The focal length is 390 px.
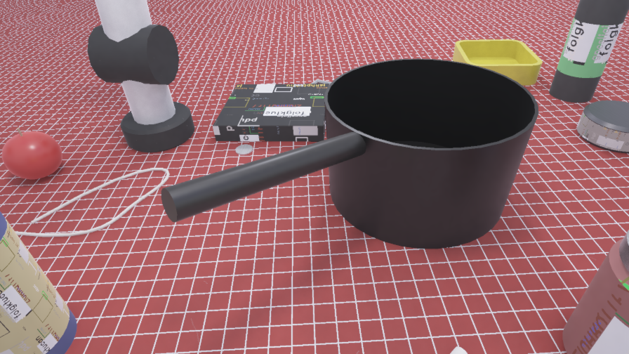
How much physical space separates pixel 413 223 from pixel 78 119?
1.838ft

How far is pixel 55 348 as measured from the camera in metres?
0.297

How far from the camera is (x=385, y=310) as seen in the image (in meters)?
0.324

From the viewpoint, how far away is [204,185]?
24.0 centimetres

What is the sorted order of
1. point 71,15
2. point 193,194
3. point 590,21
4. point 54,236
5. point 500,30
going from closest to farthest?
point 193,194
point 54,236
point 590,21
point 500,30
point 71,15

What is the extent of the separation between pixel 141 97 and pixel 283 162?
0.320 metres

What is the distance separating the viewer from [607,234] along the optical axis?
1.243ft

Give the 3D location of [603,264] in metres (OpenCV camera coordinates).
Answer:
(0.185, 0.056, 0.249)

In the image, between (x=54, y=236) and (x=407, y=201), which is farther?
(x=54, y=236)

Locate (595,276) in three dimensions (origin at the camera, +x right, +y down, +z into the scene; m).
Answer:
(0.186, 0.066, 0.258)

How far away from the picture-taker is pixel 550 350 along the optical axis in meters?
0.290

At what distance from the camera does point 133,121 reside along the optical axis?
0.540 m

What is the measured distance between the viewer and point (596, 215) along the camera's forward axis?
40.1 centimetres

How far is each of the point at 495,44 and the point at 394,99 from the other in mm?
382

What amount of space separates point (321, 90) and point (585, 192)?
0.374 m

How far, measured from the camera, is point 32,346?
0.280 m

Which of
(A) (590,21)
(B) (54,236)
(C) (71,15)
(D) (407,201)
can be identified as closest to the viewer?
(D) (407,201)

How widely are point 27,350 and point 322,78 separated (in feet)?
1.897

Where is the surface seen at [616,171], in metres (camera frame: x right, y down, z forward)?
(0.356, -0.007, 0.458)

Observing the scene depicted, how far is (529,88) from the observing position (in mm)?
643

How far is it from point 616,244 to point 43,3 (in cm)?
171.4
